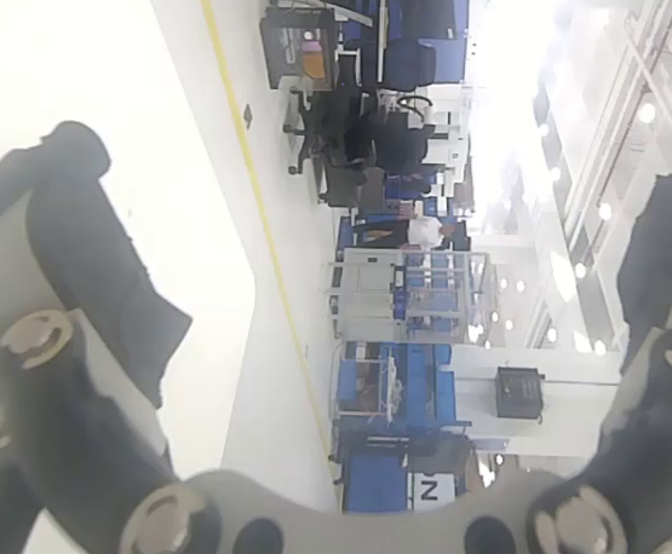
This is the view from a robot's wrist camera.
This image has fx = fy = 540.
### Compare the depth of point (665, 19) and point (470, 196); which is closer to the camera?
point (665, 19)

### Where along the depth axis is point (327, 107), counting from the camera? Report lengths in m. Just the number.
3.96

### point (334, 150) vs point (204, 207), which is further away
point (334, 150)

